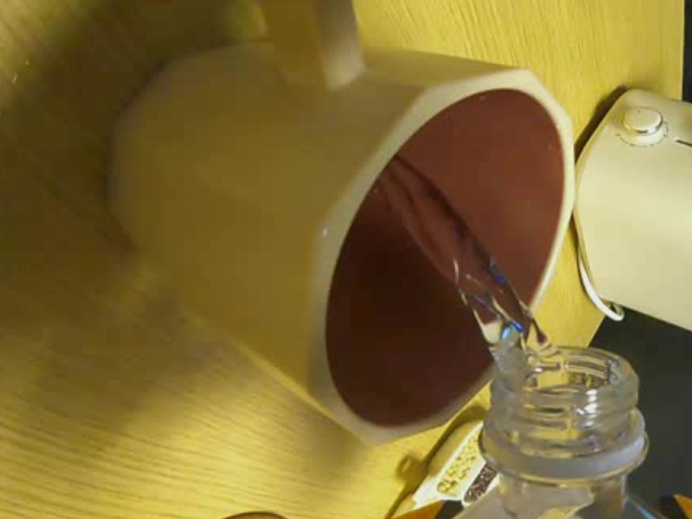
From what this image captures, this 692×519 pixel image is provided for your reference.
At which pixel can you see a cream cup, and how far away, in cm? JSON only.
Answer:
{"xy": [332, 225], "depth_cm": 6.8}

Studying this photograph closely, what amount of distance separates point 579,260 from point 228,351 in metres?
0.347

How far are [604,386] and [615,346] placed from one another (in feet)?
1.837

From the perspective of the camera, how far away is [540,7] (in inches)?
9.97

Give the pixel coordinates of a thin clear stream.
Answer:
(468, 273)

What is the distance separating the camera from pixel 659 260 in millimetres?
332

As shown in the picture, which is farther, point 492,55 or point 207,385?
point 492,55

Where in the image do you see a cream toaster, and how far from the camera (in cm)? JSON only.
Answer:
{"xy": [689, 212], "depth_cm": 28.0}

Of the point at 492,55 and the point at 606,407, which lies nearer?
the point at 606,407

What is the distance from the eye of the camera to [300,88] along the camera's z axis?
0.084 meters

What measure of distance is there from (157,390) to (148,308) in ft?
0.116

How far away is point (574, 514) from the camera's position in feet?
0.276

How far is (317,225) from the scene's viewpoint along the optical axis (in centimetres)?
6.8

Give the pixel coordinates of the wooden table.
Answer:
[12,362]

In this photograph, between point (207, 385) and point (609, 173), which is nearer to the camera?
point (207, 385)

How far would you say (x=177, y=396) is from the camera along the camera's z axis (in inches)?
7.36

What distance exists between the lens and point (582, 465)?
8.2 cm

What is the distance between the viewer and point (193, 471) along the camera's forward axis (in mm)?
199

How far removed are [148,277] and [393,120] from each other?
0.124 meters

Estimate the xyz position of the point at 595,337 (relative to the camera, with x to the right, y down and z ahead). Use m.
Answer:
(0.301, 0.111, 0.584)

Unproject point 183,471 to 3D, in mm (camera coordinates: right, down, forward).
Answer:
(-76, 93, 195)
